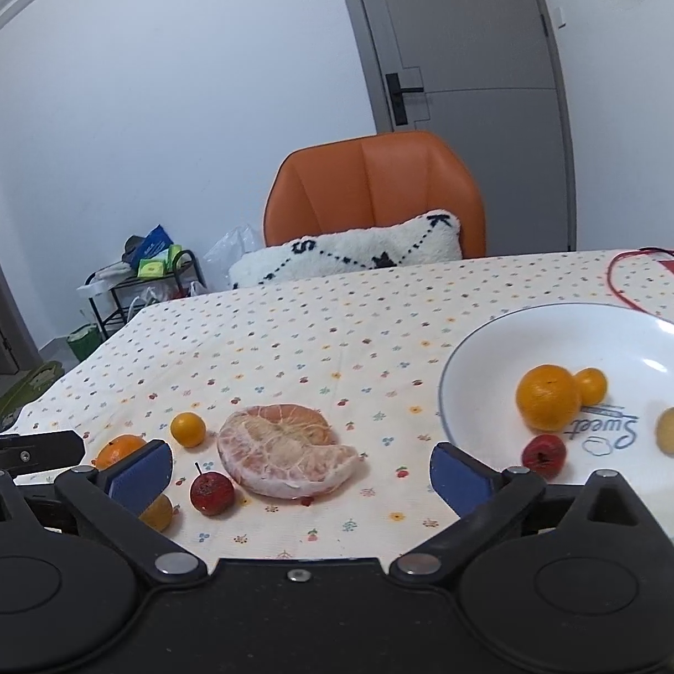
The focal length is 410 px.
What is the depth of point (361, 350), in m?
0.35
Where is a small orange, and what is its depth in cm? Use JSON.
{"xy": [547, 396], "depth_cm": 19.5}
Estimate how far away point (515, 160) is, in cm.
149.2
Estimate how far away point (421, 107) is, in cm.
147.7
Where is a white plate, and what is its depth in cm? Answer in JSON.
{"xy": [654, 363], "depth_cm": 20.5}
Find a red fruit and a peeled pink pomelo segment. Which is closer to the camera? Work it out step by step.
Red fruit: pixel (543, 454), depth ≈ 17.4 cm
Peeled pink pomelo segment: pixel (279, 451), depth ≈ 23.3 cm
Compare the depths: 17.4 < 23.3
Closer: red fruit
